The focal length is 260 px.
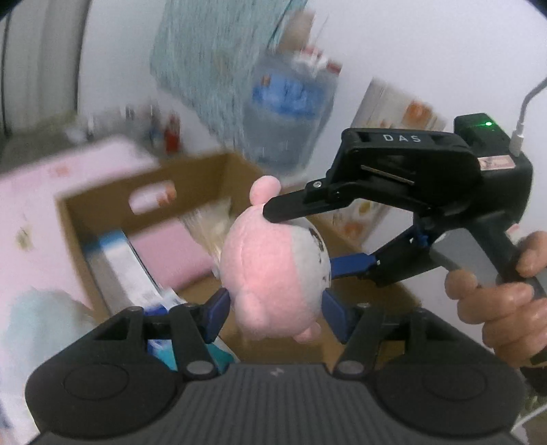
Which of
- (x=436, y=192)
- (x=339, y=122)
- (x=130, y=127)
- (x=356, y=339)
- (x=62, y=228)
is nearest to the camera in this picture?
(x=356, y=339)

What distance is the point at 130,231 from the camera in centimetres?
34.7

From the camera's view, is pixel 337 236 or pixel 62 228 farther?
pixel 337 236

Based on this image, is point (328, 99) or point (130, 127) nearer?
point (328, 99)

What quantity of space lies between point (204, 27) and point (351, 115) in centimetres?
103.5

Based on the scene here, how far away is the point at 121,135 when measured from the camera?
140.7 cm

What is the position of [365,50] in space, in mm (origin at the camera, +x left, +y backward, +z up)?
(-290, -633, 593)

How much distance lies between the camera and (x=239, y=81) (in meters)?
1.026

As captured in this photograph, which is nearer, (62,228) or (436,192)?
(436,192)

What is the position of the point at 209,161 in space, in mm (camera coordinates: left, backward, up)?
(107, -393, 117)

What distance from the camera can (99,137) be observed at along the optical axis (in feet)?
4.520

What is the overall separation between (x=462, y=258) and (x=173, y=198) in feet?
1.269

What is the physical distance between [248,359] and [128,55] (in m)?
2.123

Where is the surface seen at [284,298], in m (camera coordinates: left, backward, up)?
(-0.005, -0.145, -0.037)

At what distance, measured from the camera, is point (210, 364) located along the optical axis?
6.2cm

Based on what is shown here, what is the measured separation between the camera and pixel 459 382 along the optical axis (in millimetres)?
44

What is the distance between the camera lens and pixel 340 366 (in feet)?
0.201

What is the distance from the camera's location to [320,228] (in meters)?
0.349

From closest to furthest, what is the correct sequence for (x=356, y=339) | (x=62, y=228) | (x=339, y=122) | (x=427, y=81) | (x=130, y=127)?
1. (x=356, y=339)
2. (x=62, y=228)
3. (x=427, y=81)
4. (x=339, y=122)
5. (x=130, y=127)

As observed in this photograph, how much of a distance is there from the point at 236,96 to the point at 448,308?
1.253 m

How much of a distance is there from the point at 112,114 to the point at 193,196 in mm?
1727

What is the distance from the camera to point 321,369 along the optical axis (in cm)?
6.0

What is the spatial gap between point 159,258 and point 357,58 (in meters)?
0.819
